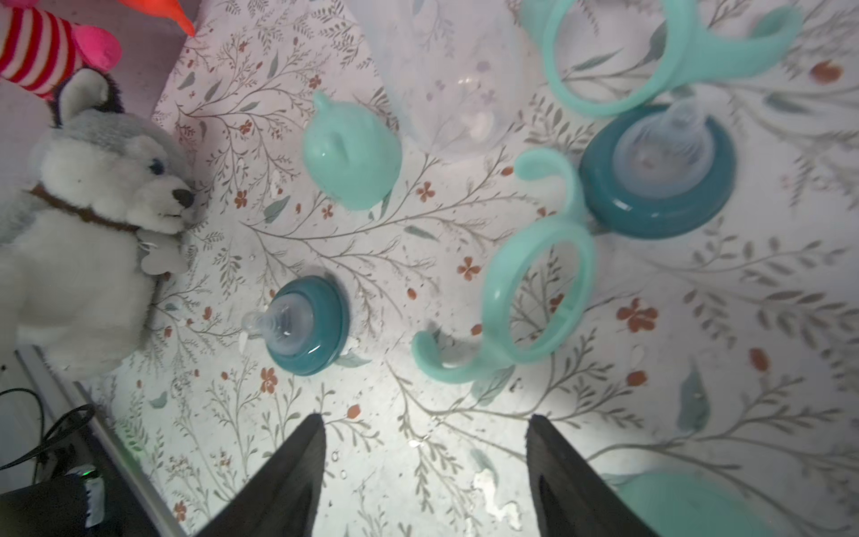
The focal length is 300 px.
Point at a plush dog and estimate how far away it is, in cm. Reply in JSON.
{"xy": [92, 223], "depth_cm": 25.9}
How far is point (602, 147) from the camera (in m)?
0.156
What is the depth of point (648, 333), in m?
0.153
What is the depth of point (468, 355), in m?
0.184
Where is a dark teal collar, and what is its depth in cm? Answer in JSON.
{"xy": [658, 172], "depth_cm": 14.2}
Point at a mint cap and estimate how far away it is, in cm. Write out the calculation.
Position in the image: (352, 156)
Edges: (302, 140), (400, 171)
Apparent span = sqrt((400 - 302)^2 + (171 - 140)^2) = 103 px
Physical span: about 6.9 cm
Distance = focal length * physical span / apparent span = 300 * 6.9 / 103 = 20.1 cm
